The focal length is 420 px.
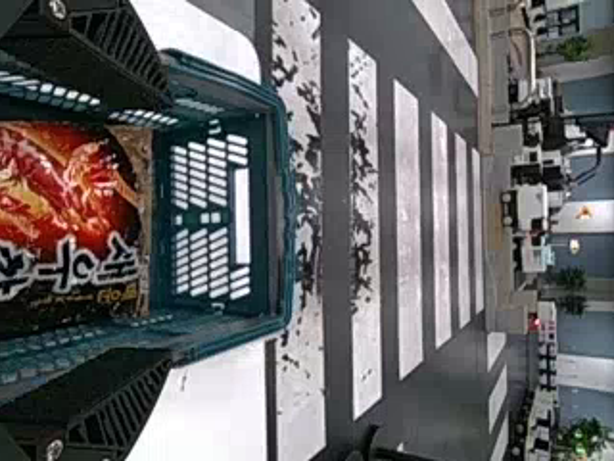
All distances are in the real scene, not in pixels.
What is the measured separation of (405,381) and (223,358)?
9.653 feet

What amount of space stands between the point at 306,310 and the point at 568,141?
9990mm

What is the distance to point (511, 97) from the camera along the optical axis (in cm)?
776.7

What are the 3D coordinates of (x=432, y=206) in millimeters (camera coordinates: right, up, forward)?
(1183, 226, 3848)

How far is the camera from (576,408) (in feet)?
40.926

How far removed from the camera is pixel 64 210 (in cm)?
31.4

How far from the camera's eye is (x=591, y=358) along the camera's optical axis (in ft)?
41.123

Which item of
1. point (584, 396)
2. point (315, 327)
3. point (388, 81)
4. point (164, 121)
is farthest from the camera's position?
point (584, 396)

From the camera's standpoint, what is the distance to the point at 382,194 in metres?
2.840

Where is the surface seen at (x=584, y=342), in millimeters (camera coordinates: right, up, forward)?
(8824, -3580, 12677)

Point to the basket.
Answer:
[279, 212]

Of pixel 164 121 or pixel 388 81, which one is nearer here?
pixel 164 121

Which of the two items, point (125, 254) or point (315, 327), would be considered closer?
point (125, 254)

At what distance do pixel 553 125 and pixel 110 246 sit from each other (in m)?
9.991

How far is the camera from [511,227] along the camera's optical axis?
7.183m

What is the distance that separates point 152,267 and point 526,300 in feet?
26.125

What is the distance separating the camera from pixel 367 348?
2.599 m

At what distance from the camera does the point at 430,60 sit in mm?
3900
